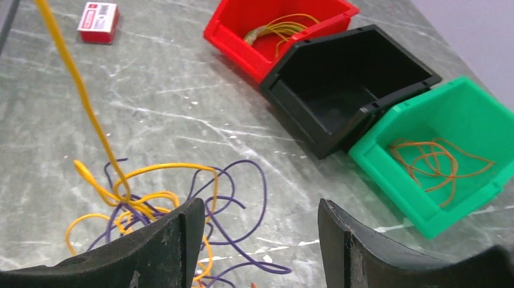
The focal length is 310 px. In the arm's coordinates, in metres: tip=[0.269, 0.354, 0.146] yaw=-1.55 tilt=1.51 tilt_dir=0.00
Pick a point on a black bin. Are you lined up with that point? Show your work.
Black bin: pixel (347, 74)
Going straight down, the gripper lands at: (229, 287)
Gap right in the image ≈ 0.143 m
Gap up in the image ≈ 0.302 m
Image right, in the arm's axes = (cos(yaw), sin(yaw)) = (cos(-1.55), sin(-1.55)) = (0.021, -1.000)
Image up, in the arm's axes = (-sin(yaw), cos(yaw)) = (1.000, 0.021)
Move = gap right · image right + gap up · image up = 0.143 · (0.021, -1.000) + 0.302 · (1.000, 0.021) = (0.305, -0.137) m
New position = tip + move = (0.269, 0.354) + (0.305, -0.137) = (0.574, 0.217) m
Length of the move = √(0.305² + (-0.137)²) = 0.334 m
Lined up (within 0.02 m)? 0.334 ≥ 0.02, so no
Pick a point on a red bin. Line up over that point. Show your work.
Red bin: pixel (240, 15)
Going straight down, the gripper lands at: (229, 287)
Gap right in the image ≈ -0.019 m, ignoring height (the point only appears right of the landing spot because of the viewpoint)
Gap up in the image ≈ 0.344 m
Image right, in the arm's axes = (cos(yaw), sin(yaw)) = (cos(-1.55), sin(-1.55)) = (0.021, -1.000)
Image up, in the arm's axes = (-sin(yaw), cos(yaw)) = (1.000, 0.021)
Move = gap right · image right + gap up · image up = -0.019 · (0.021, -1.000) + 0.344 · (1.000, 0.021) = (0.344, 0.026) m
New position = tip + move = (0.269, 0.354) + (0.344, 0.026) = (0.613, 0.380) m
Length of the move = √(0.344² + 0.026²) = 0.345 m
Already lined up (within 0.02 m)? 0.345 ≥ 0.02, so no
